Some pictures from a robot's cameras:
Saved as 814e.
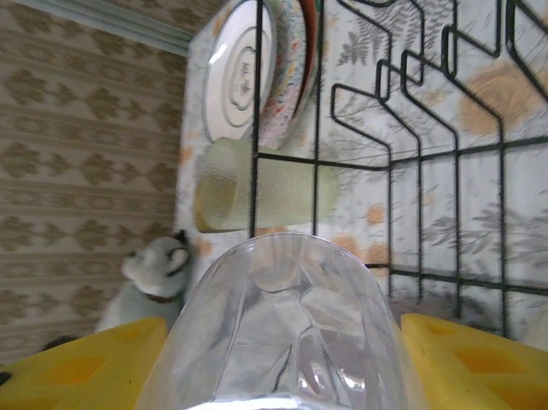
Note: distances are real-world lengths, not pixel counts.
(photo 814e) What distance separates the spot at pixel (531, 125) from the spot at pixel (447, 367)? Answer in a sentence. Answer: The spot at pixel (531, 125) and the spot at pixel (447, 367) are 192 millimetres apart.
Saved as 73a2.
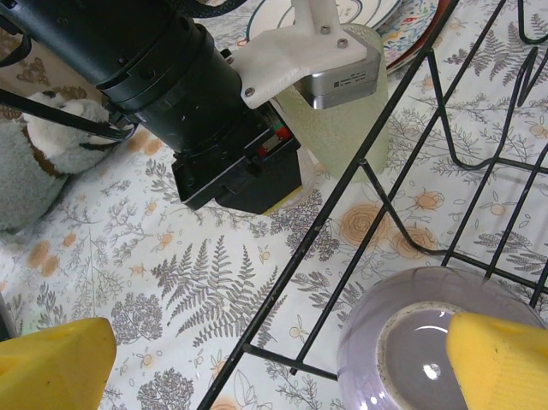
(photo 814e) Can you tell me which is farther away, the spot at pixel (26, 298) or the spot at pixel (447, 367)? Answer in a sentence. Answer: Between the spot at pixel (26, 298) and the spot at pixel (447, 367), the one lying at greater depth is the spot at pixel (26, 298).
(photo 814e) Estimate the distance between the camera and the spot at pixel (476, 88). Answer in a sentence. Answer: The spot at pixel (476, 88) is at a depth of 224 millimetres.
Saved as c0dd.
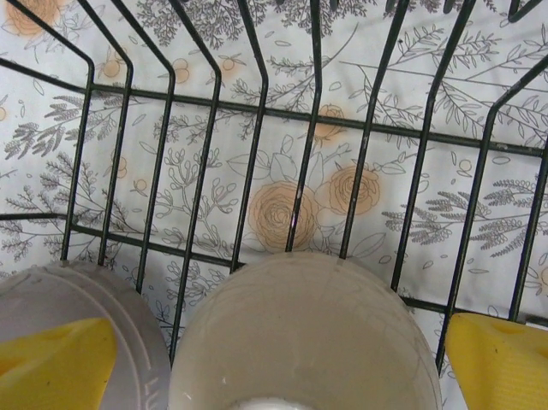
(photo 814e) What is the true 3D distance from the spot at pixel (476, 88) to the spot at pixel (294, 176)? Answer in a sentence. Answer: distance from the spot at pixel (476, 88) to the spot at pixel (294, 176) is roughly 149 millimetres
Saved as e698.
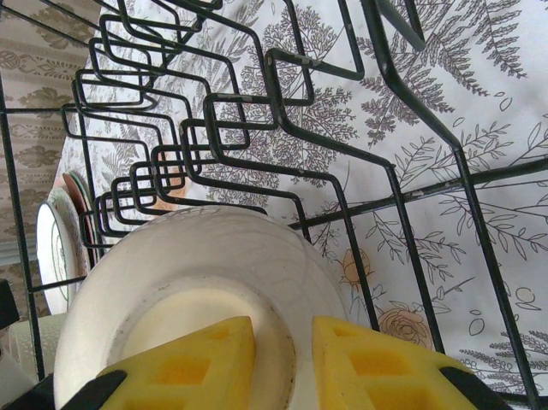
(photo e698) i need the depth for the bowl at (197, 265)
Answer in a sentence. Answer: The photo places the bowl at (197, 265) at a depth of 100 millimetres.
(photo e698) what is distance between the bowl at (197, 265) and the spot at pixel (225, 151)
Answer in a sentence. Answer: The Euclidean distance from the bowl at (197, 265) to the spot at pixel (225, 151) measures 159 millimetres.
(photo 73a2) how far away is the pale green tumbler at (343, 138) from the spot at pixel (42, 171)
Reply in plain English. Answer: Straight-line distance, the spot at pixel (42, 171) to the pale green tumbler at (343, 138): 417 millimetres.
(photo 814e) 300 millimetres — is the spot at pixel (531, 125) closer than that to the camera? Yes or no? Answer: yes
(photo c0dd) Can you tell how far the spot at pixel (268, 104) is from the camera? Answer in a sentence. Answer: In camera coordinates, the spot at pixel (268, 104) has a depth of 189 millimetres.
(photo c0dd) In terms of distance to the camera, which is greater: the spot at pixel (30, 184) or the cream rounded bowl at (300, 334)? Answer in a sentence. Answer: Between the spot at pixel (30, 184) and the cream rounded bowl at (300, 334), the greater distance from the camera belongs to the spot at pixel (30, 184).
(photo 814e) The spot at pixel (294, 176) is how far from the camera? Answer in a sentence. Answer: Measured from the camera, the spot at pixel (294, 176) is 293 millimetres away.
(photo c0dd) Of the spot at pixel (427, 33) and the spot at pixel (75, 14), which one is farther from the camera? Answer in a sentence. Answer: Between the spot at pixel (75, 14) and the spot at pixel (427, 33), the one lying at greater depth is the spot at pixel (75, 14).
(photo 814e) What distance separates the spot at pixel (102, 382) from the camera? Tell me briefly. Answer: The spot at pixel (102, 382) sits 62 millimetres from the camera.
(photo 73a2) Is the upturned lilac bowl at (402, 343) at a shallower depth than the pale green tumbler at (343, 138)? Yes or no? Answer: yes
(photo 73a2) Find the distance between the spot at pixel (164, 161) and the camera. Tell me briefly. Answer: The depth of the spot at pixel (164, 161) is 436 millimetres.
